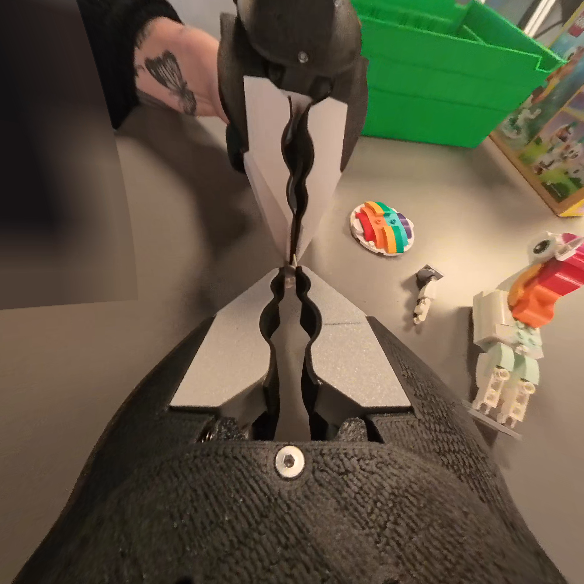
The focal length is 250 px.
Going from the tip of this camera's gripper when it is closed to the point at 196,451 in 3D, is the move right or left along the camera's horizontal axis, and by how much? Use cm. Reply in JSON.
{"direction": "left", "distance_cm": 2.0}

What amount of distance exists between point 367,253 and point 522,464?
0.571ft

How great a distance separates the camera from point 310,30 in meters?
0.137

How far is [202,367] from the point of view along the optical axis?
7.5 centimetres

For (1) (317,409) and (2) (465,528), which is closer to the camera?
(2) (465,528)

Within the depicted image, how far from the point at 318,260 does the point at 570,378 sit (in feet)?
0.706

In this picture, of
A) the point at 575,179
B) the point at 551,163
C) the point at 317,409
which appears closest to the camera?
the point at 317,409

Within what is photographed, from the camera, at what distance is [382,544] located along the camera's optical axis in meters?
0.040

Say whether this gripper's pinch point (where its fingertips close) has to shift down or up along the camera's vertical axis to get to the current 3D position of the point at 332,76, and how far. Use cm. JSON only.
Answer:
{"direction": "up", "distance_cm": 11.3}

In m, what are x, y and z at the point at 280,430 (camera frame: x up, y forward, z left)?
(-0.080, 0.141, 0.007)

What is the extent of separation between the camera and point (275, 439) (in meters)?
0.139

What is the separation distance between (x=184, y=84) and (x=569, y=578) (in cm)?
43.2

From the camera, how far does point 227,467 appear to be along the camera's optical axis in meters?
0.049

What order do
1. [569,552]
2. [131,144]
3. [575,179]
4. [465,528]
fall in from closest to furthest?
[465,528] → [569,552] → [131,144] → [575,179]

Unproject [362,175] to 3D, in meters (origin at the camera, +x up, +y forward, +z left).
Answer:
(0.132, 0.276, -0.080)

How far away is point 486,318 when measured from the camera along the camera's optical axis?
176 millimetres

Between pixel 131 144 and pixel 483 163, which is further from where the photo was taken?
pixel 483 163

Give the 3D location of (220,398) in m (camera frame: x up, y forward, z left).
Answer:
(-0.029, 0.067, 0.019)

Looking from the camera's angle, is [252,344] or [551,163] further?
[551,163]

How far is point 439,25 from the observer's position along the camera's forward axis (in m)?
0.368

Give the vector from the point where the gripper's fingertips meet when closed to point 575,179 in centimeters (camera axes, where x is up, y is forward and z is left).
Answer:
(11.6, 12.9, -32.7)

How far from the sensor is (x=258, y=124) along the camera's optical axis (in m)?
0.134

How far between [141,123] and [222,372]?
304mm

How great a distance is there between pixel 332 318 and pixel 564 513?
0.636 feet

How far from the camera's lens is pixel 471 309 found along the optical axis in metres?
0.208

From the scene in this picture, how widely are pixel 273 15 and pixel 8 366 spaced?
0.782 ft

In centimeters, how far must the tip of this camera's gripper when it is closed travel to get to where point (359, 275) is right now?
7.8
